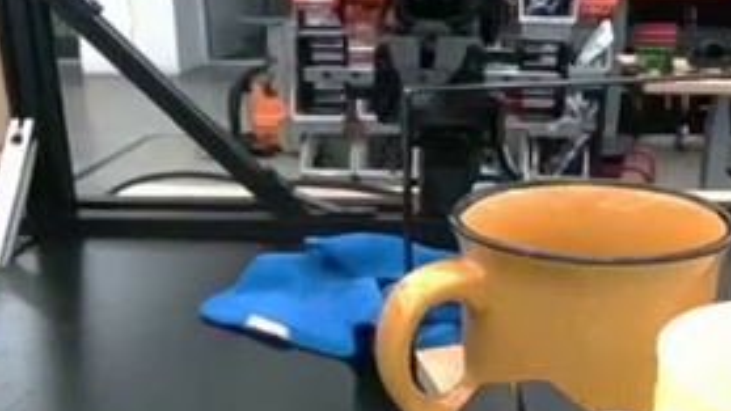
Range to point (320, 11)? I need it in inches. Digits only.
90.6
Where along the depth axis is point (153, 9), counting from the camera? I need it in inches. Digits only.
196.2
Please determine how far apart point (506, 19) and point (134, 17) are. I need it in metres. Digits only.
4.663
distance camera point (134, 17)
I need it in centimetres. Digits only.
498.3
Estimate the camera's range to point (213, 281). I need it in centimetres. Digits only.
65.0
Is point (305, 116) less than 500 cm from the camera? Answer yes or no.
Yes.
